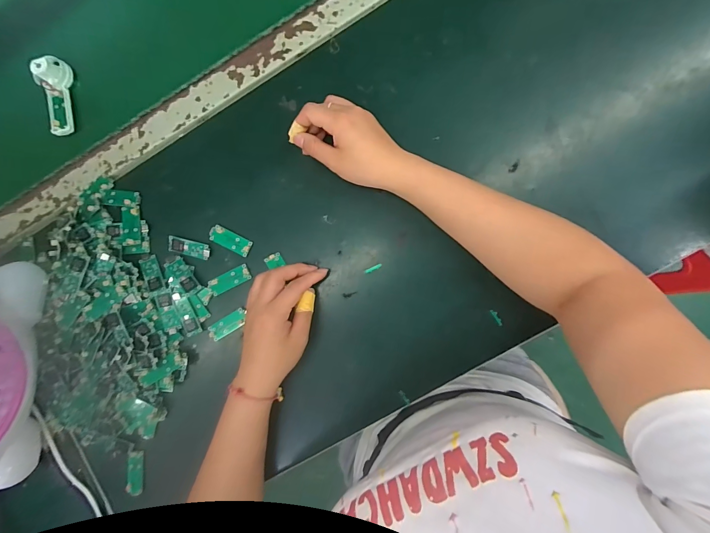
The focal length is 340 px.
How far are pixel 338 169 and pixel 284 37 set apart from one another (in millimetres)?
185

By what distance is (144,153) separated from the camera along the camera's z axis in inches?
16.18

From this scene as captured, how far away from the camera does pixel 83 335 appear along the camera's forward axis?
15.49 inches

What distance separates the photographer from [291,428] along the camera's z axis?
0.380m

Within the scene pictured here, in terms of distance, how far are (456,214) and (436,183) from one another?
3.7 cm

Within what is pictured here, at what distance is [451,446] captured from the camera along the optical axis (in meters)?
0.263

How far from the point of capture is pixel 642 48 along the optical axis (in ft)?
1.159

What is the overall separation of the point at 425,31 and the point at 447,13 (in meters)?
0.029

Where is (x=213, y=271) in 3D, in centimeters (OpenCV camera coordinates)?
(-16.3, 0.6, 39.7)

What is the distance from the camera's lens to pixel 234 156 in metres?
0.405

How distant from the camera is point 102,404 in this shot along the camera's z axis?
393 millimetres

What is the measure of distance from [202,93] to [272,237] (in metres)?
0.192

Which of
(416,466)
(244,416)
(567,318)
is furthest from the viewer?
(244,416)

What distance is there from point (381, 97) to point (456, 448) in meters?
0.350

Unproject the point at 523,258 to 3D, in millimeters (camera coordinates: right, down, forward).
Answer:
(160, -8, 325)

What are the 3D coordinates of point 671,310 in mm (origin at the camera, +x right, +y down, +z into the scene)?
(236, 33, 256)

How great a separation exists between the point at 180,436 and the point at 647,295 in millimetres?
495

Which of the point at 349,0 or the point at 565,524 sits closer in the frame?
the point at 565,524

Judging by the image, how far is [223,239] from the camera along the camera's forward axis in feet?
1.295

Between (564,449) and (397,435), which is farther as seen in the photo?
(397,435)

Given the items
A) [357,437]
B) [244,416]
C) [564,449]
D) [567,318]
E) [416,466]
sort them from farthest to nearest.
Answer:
[357,437] → [244,416] → [567,318] → [416,466] → [564,449]

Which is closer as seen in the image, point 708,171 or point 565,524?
point 565,524

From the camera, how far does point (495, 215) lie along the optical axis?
1.085ft
